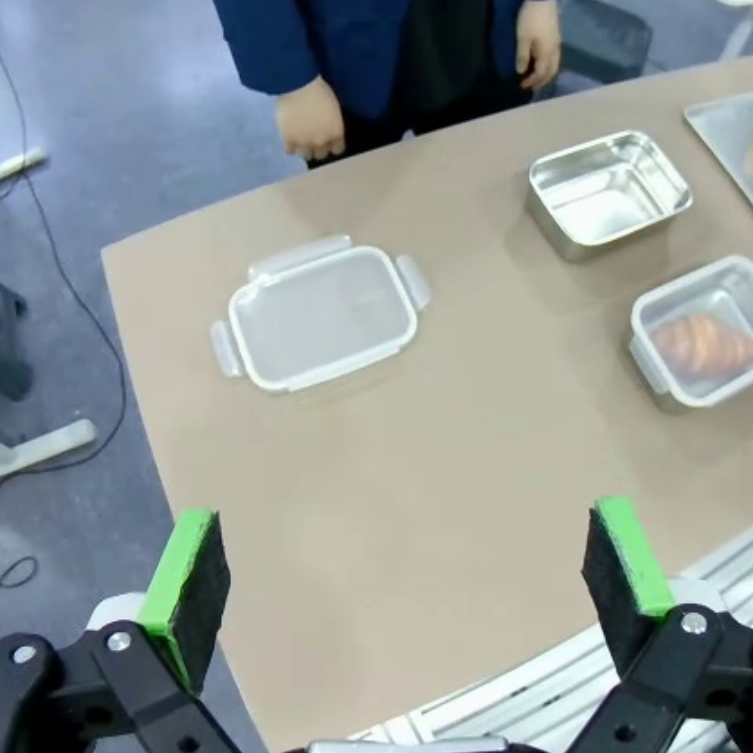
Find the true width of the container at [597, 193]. Roughly 13 cm
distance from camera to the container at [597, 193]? Roughly 78 cm
